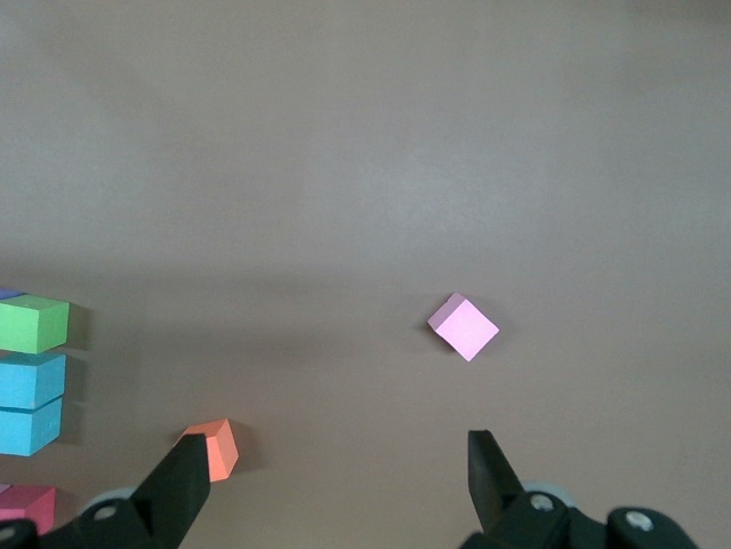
(1) Distance between pixel x=556, y=332 and pixel x=257, y=87 please
Answer in mm. Number only.
Solution: 542
(2) what is distance of the loose pink cube at x=463, y=325 to the camera
Answer in mm. Number only.
Solution: 574
(3) Say the depth of pixel x=672, y=390. Answer in mm. Number only.
Solution: 654
